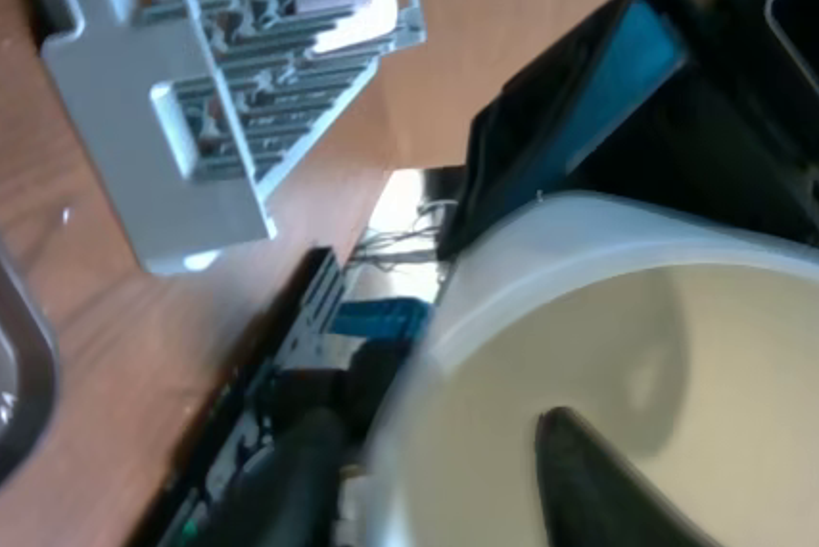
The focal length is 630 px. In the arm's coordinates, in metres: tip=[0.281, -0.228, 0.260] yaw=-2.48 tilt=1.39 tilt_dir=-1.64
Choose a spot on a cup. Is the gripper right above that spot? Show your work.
Cup: at (697, 375)
Where the gripper would land: left of the picture
Offset right in the picture ≈ 0.047 m
Offset up in the picture ≈ 0.014 m
Picture right, in the arm's axes = (cos(yaw), sin(yaw)) = (cos(-2.48), sin(-2.48)) = (-0.789, -0.614)
Picture up, in the arm's axes = (-sin(yaw), cos(yaw)) = (0.614, -0.789)
Move = offset right * picture right + offset up * picture up = 0.047 * (-0.789, -0.614) + 0.014 * (0.614, -0.789) = (-0.028, -0.040) m
New position = tip + move = (0.281, -0.228) + (-0.028, -0.040) = (0.253, -0.268) m
Distance to move = sqrt((-0.028)^2 + (-0.040)^2) = 0.049 m
Lined up (within 0.02 m)? 0.049 >= 0.02, so no
